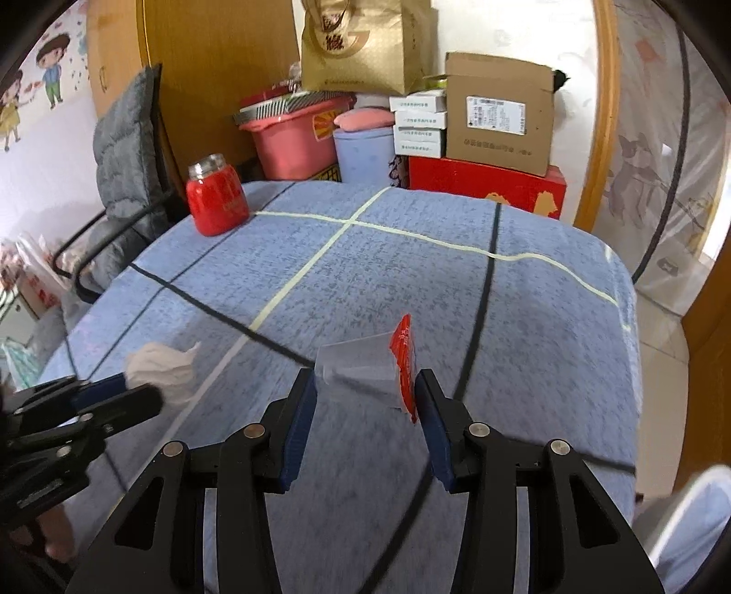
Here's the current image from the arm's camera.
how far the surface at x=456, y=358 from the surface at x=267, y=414 12.5 cm.
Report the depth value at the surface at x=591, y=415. 12.1 cm.
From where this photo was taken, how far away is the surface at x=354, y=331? 19.6 cm.
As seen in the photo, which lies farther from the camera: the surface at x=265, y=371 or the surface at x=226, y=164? The surface at x=226, y=164.
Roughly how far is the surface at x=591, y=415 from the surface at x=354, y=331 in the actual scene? 17.2 cm.
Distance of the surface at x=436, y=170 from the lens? 60.1 cm.
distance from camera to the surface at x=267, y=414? 8.7 cm.
